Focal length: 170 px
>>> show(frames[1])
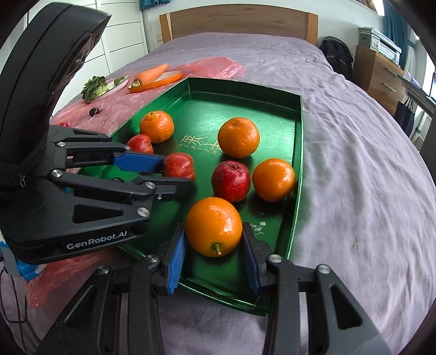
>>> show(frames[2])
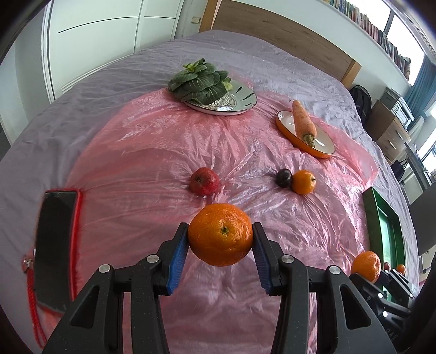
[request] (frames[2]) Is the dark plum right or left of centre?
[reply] Right.
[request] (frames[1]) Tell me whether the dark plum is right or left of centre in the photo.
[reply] Left.
